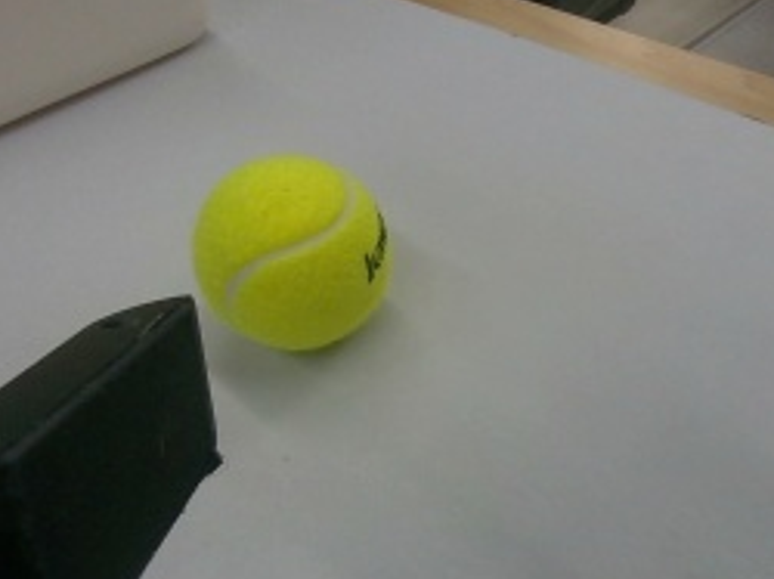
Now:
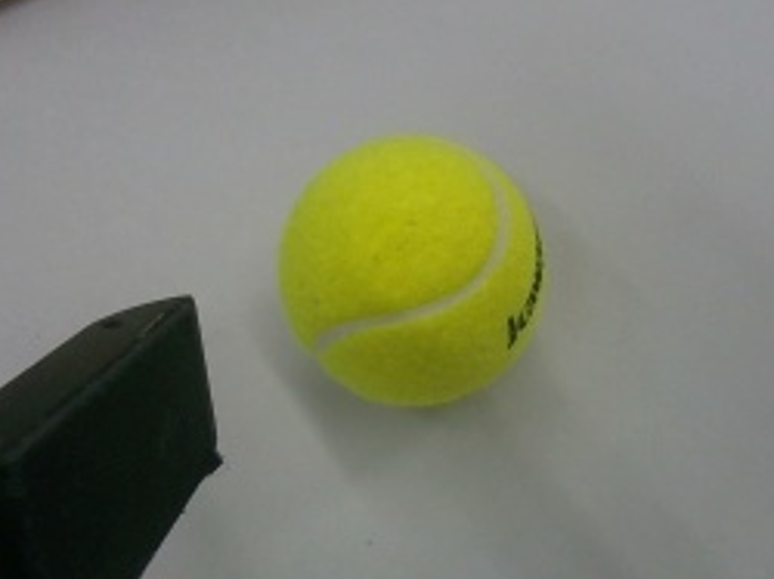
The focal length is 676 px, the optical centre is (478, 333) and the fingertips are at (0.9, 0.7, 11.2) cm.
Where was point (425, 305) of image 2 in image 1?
[303, 241]
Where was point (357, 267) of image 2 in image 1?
[252, 221]
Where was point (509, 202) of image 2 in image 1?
[353, 183]
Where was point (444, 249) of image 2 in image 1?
[310, 204]
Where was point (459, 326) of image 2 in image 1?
[329, 255]
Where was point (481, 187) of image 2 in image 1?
[332, 172]
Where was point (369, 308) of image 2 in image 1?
[264, 246]
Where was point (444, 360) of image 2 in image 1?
[321, 283]
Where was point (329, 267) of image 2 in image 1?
[232, 228]
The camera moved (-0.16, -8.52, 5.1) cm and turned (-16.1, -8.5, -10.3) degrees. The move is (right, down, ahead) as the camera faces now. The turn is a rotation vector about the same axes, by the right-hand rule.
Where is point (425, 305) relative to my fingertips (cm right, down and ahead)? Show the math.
Same point in image 1: (303, 241)
Lens distortion: small
Without the rotation = (303, 241) rotated by (16.1, 8.5, 10.3) degrees = (434, 16)
Disparity in y = 16 - 305 = -289 px
Pixels from centre = 16 - 333 = -317 px
Depth = (focal length × move down - pixels from centre × move ahead) / disparity = (676 × (-8.52) - (-317) × 5.1) / (-289) = (-5759.52 - (-1616.7)) / (-289) = -4142.82 / (-289) = 14.3 cm
Right of the camera = (x - centre x) × depth / focal length = (425 - 478) × 14.3 / 676 = -1.1 cm
Down from the camera = (y - centre y) × depth / focal length = (305 - 333) × 14.3 / 676 = -0.6 cm
From the fingertips = (right, down, depth) - fingertips = (-1.1, -0.6, 14.3) - (0.9, 0.7, 11.2) = (-2.0, -1.3, 3.1) cm
Between the fingers? no
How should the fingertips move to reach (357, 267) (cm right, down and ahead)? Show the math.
Same point in image 1: (252, 221)
Lens distortion: small
Without the rotation = (252, 221) rotated by (16.1, 8.5, 10.3) degrees = (385, -14)
Disparity in y = -14 - 267 = -281 px
Pixels from centre = -14 - 333 = -347 px
Depth = (focal length × move down - pixels from centre × move ahead) / disparity = (676 × (-8.52) - (-347) × 5.1) / (-281) = (-5759.52 - (-1769.7)) / (-281) = -3989.82 / (-281) = 14.2 cm
Right of the camera = (x - centre x) × depth / focal length = (357 - 478) × 14.2 / 676 = -2.5 cm
Down from the camera = (y - centre y) × depth / focal length = (267 - 333) × 14.2 / 676 = -1.4 cm
From the fingertips = (right, down, depth) - fingertips = (-2.5, -1.4, 14.2) - (0.9, 0.7, 11.2) = (-3.4, -2.1, 3.0) cm
Between the fingers? no
